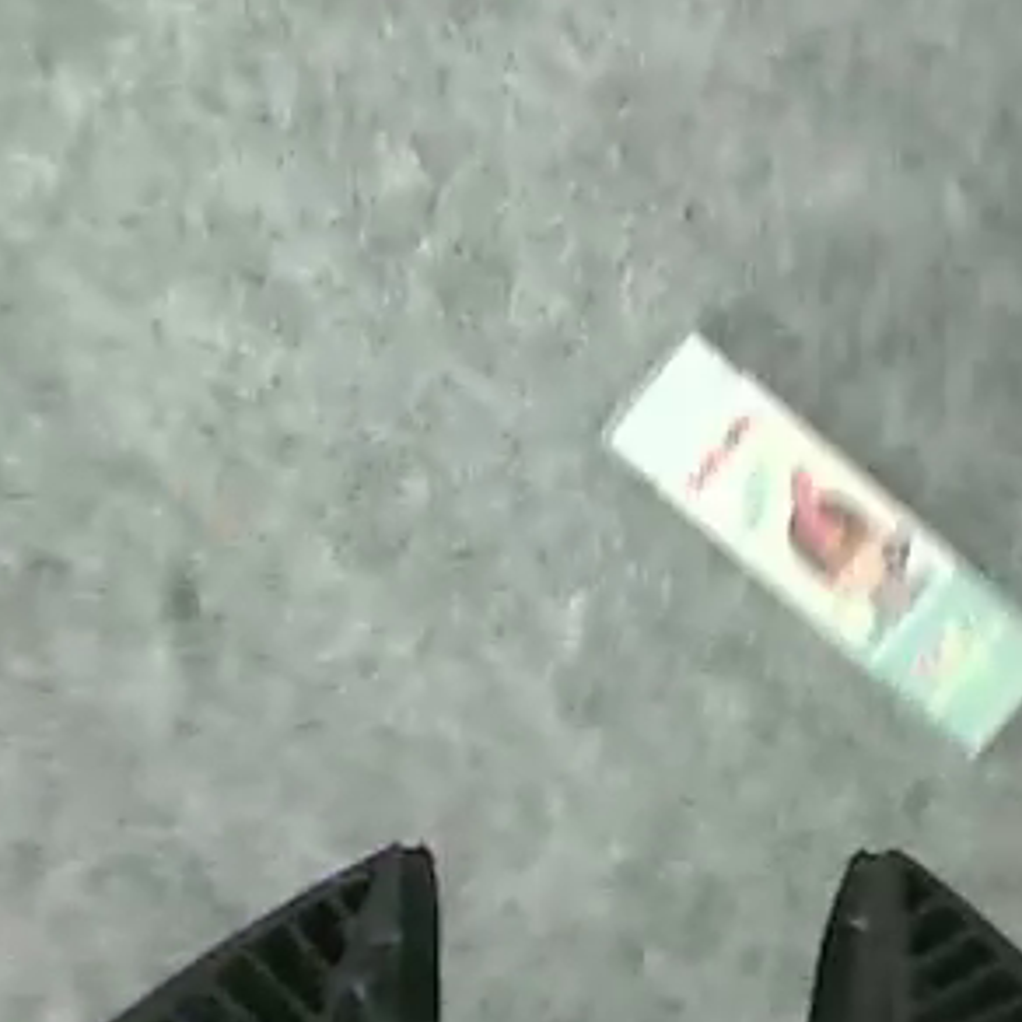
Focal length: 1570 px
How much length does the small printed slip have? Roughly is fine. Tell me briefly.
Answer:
close to 7 cm
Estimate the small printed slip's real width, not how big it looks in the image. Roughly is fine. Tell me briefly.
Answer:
Around 2 cm, I'd say.
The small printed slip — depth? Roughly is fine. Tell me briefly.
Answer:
I'd say 20 cm.
